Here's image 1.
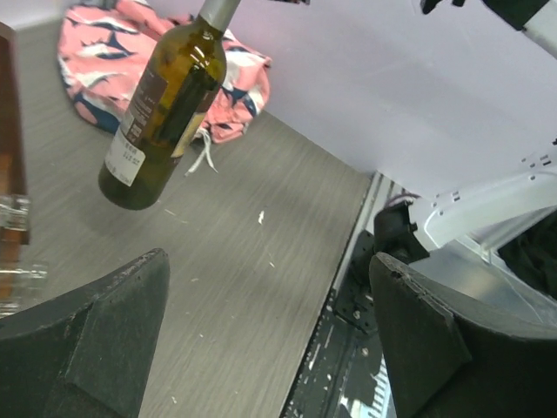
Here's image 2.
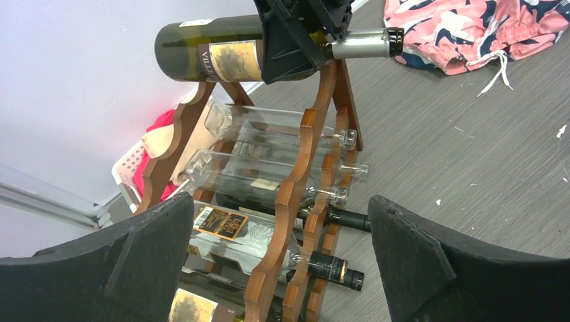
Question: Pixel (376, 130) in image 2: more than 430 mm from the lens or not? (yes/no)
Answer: yes

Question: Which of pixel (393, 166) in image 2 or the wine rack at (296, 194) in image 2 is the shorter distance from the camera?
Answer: wine rack at (296, 194) in image 2

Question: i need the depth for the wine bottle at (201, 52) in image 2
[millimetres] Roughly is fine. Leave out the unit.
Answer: 340

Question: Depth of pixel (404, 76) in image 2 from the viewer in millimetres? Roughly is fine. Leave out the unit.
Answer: 642

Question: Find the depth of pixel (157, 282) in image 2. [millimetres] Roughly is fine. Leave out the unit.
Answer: 105

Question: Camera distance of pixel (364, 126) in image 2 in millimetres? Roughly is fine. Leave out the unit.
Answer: 616

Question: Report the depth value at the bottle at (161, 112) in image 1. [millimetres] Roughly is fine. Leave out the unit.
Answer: 364

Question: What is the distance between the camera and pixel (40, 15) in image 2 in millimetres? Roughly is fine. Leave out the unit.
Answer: 478

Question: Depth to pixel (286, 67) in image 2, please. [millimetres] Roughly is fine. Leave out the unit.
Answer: 298

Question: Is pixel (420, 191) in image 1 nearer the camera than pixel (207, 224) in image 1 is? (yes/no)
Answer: no

